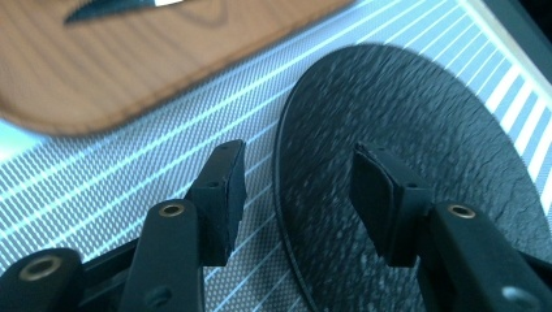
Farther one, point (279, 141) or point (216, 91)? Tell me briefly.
Point (216, 91) is the farther one.
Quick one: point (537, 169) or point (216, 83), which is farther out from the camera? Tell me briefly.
Point (537, 169) sits farther back.
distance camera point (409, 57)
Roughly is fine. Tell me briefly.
I'd estimate 20cm.
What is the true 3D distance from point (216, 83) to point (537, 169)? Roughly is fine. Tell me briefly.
~30cm
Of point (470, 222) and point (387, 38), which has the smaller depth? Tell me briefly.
Pretty sure it's point (470, 222).
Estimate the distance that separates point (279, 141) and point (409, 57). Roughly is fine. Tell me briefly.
Roughly 13cm.
